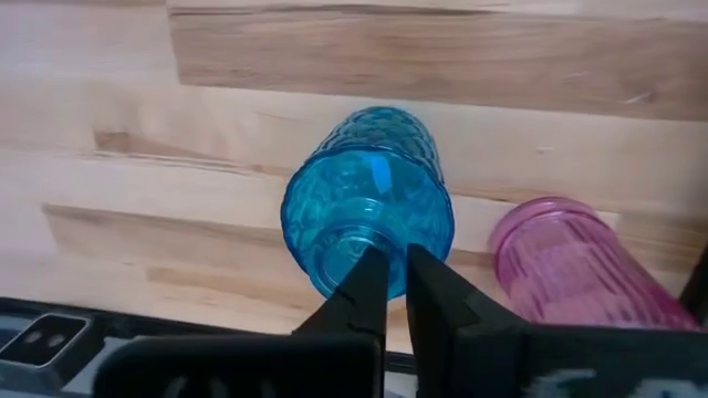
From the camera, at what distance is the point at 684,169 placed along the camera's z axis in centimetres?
18.8

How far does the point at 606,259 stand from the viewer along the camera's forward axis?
159 mm

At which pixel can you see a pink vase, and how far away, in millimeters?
(559, 260), 170 millimeters

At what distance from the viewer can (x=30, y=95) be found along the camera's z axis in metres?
0.22

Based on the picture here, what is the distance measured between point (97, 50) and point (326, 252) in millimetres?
193

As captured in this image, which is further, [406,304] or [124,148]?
[124,148]

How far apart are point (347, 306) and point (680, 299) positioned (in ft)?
0.83

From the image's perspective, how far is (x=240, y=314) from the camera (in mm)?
273

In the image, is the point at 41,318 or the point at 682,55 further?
the point at 41,318

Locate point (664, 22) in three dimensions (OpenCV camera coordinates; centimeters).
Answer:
(13.8, -8.1, 16.2)

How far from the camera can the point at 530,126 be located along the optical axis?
18.9 centimetres

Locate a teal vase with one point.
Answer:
(371,205)

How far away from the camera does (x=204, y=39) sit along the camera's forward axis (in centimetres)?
19.0

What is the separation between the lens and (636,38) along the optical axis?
0.17 m

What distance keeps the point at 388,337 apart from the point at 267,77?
0.20 meters

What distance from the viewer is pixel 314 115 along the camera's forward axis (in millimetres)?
201

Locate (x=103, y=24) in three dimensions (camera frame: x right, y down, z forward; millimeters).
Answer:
(-141, -95, 193)

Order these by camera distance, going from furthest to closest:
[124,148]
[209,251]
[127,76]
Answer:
[209,251] > [124,148] > [127,76]

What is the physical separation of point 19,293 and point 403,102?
0.35m
